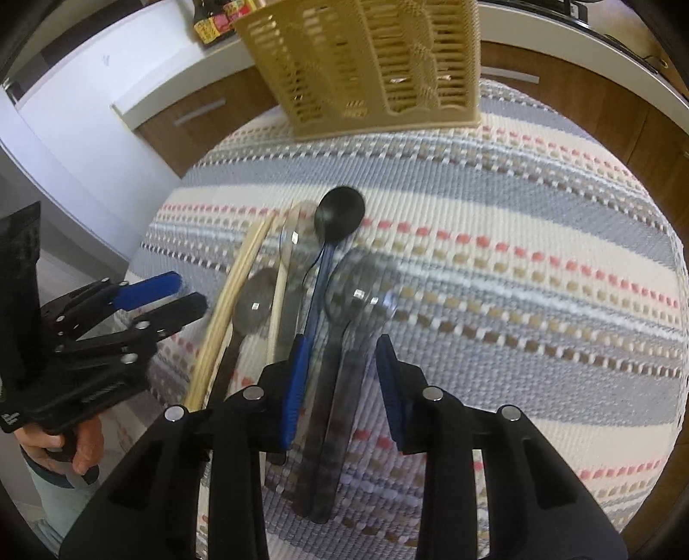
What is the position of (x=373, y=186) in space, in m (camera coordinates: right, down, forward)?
(0.022, -0.071, 0.190)

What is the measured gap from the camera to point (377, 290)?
6.13 inches

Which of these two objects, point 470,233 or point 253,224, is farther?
point 253,224

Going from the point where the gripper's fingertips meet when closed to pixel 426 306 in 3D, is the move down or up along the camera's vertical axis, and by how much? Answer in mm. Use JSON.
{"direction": "up", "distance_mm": 22}

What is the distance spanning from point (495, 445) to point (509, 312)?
0.093 meters

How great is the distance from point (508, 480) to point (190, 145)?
665 mm

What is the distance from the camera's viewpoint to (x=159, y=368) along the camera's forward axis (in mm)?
179

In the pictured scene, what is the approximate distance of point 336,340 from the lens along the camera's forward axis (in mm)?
151

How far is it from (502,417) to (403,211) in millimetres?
144

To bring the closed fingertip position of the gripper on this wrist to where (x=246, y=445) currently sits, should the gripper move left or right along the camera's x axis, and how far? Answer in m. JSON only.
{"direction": "left", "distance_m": 0.026}

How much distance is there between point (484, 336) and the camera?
0.417ft

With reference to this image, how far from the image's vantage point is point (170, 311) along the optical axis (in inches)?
5.44

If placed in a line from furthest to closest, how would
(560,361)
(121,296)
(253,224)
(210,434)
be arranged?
(253,224), (121,296), (560,361), (210,434)

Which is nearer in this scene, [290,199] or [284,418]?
[284,418]

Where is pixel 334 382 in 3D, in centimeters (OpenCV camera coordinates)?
(-0.5, 5.7, 14.0)

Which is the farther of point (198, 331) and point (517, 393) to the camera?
point (198, 331)

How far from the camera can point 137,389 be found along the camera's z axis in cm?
9.4

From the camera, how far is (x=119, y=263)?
449 mm

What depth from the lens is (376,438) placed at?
122 mm

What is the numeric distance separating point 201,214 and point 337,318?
19.3 centimetres

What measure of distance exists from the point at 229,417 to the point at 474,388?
0.116m

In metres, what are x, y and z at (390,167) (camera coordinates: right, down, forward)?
(0.037, -0.089, 0.193)

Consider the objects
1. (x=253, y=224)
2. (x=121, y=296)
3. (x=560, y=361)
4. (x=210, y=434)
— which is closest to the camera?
(x=210, y=434)

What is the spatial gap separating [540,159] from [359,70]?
16.4 centimetres

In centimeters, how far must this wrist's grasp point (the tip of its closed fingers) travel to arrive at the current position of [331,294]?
4.5

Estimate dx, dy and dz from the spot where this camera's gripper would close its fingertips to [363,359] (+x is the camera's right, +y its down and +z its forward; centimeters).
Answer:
(1.0, 0.7, 1.3)

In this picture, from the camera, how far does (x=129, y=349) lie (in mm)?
104
